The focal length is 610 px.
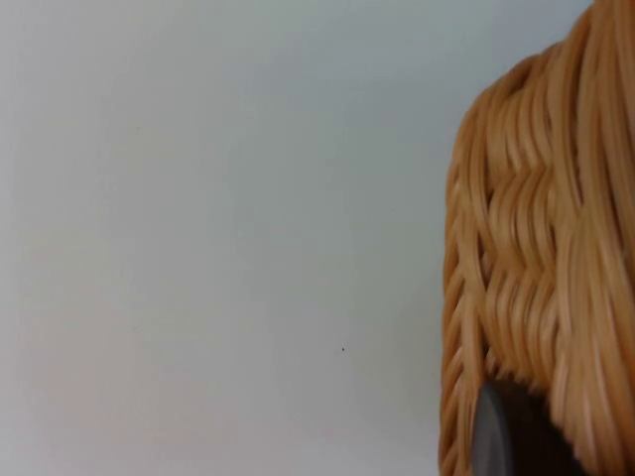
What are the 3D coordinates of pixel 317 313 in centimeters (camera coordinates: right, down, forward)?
(-0.1, 2.7, 24.9)

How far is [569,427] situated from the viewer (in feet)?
0.274

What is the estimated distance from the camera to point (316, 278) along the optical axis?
0.815ft

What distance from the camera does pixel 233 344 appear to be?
0.233 m

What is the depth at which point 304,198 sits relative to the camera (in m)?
0.246

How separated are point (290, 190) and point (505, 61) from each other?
0.129 meters

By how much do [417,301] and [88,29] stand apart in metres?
0.167

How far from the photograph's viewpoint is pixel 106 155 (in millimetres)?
215

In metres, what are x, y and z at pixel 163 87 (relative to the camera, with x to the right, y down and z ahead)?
(-0.058, -0.059, 0.223)

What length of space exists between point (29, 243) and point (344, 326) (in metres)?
0.123

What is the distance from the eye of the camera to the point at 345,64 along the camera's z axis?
0.256 meters

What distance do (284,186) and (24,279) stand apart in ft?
0.324

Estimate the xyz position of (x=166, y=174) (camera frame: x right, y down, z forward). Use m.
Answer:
(-0.057, -0.027, 0.223)

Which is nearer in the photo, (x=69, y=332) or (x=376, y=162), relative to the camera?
(x=69, y=332)

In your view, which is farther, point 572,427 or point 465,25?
point 465,25

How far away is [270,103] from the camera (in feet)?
0.791

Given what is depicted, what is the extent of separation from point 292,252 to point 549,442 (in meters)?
0.161

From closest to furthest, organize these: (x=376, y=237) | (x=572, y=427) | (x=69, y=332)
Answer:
(x=572, y=427) → (x=69, y=332) → (x=376, y=237)

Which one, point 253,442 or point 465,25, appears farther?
point 465,25

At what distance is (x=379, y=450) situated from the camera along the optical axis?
0.852 ft

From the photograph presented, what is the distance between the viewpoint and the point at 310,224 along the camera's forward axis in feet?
0.811

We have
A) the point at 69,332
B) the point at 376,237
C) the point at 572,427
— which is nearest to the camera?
the point at 572,427

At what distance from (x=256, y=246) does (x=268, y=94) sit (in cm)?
6.0
